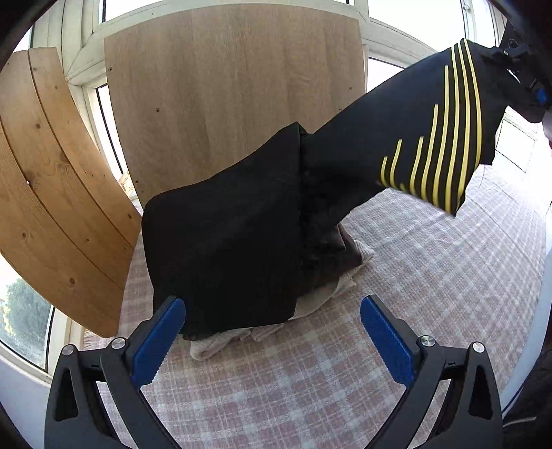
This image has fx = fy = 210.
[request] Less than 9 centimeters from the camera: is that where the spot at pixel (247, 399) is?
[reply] no
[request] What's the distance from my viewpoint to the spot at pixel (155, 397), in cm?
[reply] 12.9 centimeters
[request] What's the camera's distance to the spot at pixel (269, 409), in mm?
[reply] 129 millimeters
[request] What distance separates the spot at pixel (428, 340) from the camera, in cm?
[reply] 6.0 centimeters
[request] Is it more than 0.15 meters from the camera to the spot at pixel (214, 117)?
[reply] yes
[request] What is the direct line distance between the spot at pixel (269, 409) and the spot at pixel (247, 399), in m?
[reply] 0.020 meters
